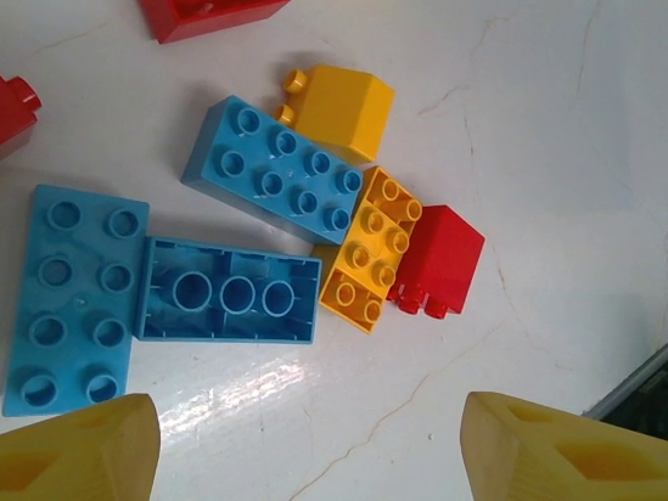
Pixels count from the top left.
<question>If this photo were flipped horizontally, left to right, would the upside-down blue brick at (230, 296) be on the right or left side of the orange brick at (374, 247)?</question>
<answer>right</answer>
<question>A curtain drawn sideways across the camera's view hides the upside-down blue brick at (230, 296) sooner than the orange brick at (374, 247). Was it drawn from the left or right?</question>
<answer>left</answer>
